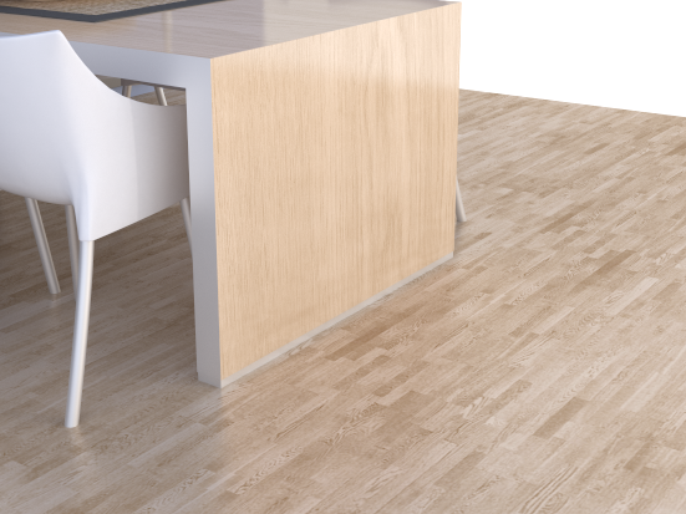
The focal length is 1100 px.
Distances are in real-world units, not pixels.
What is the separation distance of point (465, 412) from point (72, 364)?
80 centimetres

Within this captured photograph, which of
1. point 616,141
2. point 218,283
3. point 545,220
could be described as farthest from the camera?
point 616,141

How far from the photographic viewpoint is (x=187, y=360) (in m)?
2.52

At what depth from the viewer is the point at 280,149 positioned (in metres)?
2.39

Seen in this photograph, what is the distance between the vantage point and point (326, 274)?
2638mm

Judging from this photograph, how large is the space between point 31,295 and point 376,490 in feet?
4.12

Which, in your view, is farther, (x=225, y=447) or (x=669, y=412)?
(x=669, y=412)

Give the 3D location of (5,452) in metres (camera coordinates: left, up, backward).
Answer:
(0.65, -0.38, -2.13)

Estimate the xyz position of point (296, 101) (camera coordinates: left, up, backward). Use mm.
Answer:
(101, 341, -2402)

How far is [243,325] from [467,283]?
0.79m

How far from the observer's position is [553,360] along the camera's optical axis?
2.54 m

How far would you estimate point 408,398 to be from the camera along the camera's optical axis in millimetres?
2359

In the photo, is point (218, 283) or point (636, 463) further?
point (218, 283)

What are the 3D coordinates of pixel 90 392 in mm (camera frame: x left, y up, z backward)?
(543, -291, -2362)

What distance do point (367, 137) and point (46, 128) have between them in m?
0.84

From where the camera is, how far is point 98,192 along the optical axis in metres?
2.18

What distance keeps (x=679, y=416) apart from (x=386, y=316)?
75 cm

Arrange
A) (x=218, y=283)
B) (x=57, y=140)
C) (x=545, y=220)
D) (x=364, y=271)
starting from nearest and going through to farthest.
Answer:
(x=57, y=140), (x=218, y=283), (x=364, y=271), (x=545, y=220)

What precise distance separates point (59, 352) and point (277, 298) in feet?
1.74

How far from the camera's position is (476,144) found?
14.2ft

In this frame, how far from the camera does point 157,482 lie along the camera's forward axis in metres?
2.04

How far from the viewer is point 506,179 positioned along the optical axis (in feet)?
12.8
